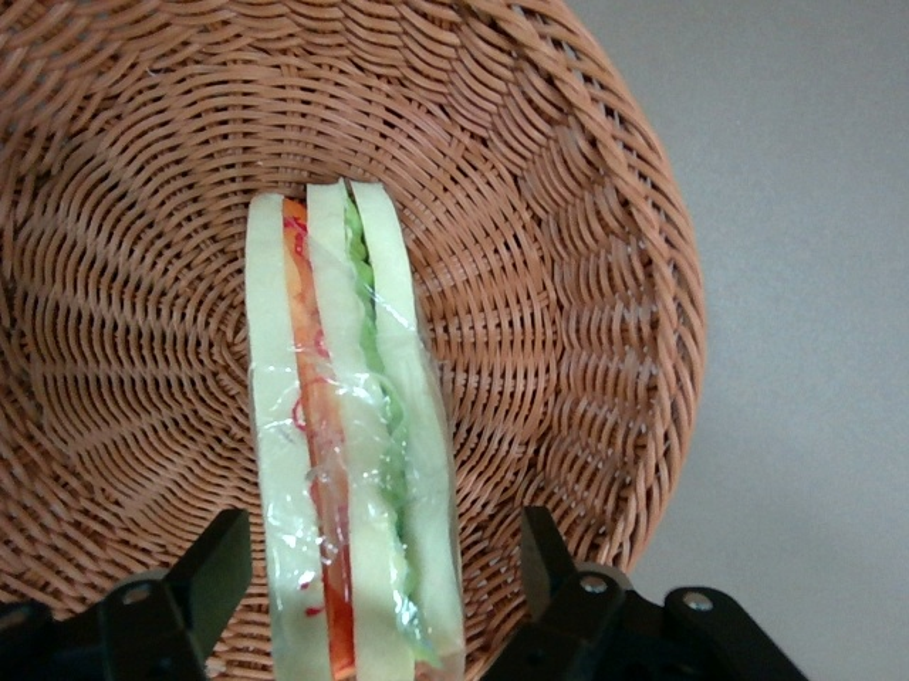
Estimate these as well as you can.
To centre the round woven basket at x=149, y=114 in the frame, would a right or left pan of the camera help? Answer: left
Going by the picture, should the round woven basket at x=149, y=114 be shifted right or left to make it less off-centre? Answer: right
